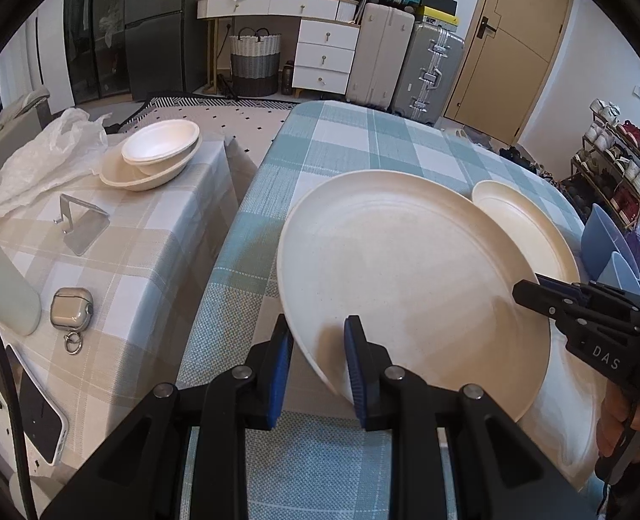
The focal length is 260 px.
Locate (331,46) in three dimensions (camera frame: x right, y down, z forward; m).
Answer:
(0.085, -1.542, 1.420)

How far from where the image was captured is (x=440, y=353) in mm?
165

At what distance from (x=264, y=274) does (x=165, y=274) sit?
22.4 centimetres

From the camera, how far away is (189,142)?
399mm

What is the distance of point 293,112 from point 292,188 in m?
0.234

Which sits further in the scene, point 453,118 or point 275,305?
point 453,118

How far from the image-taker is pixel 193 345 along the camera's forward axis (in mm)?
176

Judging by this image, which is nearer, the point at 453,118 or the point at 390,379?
the point at 390,379

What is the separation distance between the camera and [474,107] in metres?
2.022

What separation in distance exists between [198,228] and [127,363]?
11.10 inches

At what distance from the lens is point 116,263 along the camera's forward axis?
307 millimetres

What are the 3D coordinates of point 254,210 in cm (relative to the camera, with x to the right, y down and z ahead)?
(-6.9, -5.2, 26.7)

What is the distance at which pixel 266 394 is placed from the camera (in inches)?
2.91

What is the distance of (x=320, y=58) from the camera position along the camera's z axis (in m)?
1.510

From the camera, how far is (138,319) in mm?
278

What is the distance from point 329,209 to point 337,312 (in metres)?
0.079

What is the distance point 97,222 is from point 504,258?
23.48 inches

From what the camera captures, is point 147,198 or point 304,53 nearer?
point 147,198

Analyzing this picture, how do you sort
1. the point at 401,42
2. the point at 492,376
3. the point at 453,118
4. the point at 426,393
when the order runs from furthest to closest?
the point at 453,118
the point at 401,42
the point at 492,376
the point at 426,393

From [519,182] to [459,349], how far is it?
53.8cm

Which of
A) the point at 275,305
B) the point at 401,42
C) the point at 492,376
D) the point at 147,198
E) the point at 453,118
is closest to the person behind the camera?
the point at 492,376

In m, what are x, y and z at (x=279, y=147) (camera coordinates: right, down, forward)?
(-0.059, -0.161, 0.349)

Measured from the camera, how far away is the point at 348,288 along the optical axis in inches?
6.93
